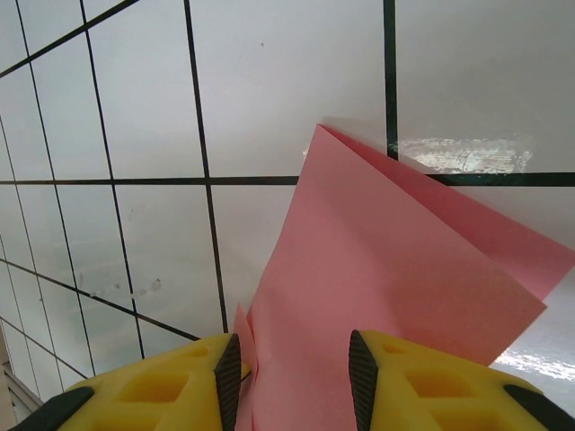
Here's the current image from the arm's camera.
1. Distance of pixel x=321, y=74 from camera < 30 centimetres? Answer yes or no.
Yes.
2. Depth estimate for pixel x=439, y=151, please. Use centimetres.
12 centimetres.
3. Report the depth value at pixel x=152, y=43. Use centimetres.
19 centimetres.
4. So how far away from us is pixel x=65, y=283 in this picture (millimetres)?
341 millimetres.
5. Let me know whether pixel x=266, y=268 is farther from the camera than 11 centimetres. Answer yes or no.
Yes.
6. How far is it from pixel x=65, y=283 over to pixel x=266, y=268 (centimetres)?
27 centimetres.
